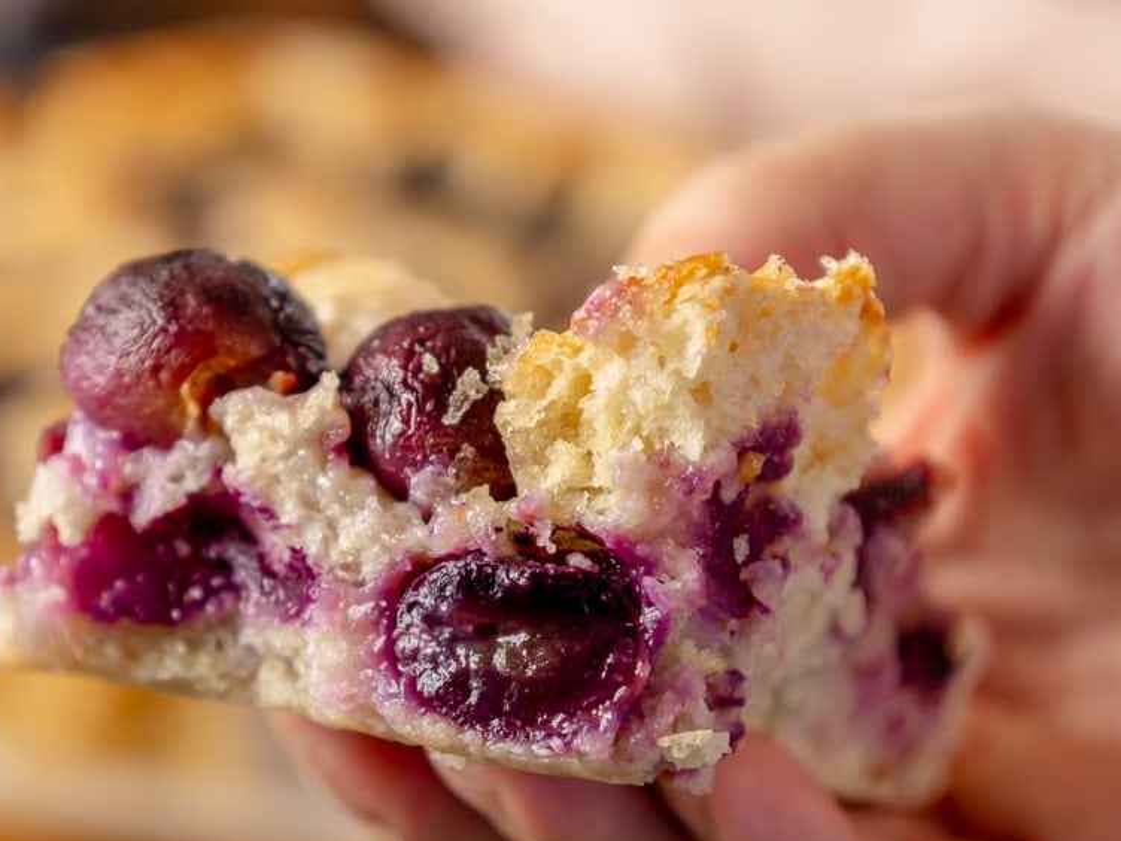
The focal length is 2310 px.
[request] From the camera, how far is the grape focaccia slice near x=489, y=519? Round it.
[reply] Roughly 18 cm
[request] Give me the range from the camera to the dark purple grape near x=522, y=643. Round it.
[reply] Roughly 18 cm
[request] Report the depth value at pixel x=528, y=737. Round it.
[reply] Roughly 18 cm
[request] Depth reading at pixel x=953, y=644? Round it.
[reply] Roughly 23 cm
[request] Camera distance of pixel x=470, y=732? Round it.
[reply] Roughly 18 cm
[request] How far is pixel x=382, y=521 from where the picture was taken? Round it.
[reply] Roughly 18 cm
